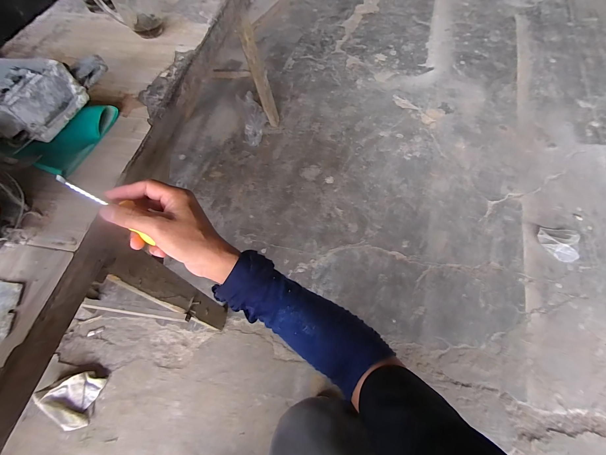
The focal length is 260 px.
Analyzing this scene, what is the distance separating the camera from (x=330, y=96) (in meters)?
1.08

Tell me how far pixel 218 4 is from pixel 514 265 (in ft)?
3.20

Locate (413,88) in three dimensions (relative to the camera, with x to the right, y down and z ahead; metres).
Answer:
(0.459, -0.579, 1.082)

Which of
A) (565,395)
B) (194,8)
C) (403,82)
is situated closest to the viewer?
(194,8)

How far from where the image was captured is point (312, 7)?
4.547 feet

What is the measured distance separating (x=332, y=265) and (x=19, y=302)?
0.62m

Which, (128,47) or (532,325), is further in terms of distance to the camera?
(532,325)

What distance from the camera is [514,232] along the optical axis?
784mm

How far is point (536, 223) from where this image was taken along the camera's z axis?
78.3cm

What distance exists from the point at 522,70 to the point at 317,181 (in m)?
1.04

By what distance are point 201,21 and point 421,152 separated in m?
0.77

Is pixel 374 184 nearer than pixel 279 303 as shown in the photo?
No

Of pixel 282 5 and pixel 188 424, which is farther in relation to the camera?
pixel 282 5

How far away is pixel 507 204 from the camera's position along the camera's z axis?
0.82 m

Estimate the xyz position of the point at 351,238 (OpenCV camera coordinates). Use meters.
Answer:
(0.150, 0.034, 0.803)

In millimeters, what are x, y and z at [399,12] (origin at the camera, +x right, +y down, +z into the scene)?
(502, -1117, 1346)

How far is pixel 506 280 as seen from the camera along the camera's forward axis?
0.72 meters

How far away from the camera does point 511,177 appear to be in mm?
874

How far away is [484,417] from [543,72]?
4.401 ft

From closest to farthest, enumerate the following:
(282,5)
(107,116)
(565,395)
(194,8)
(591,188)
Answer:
(107,116)
(194,8)
(565,395)
(591,188)
(282,5)

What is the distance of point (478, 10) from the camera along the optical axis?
1335 mm

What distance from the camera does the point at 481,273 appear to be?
73.1 centimetres

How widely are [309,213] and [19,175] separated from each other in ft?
2.11
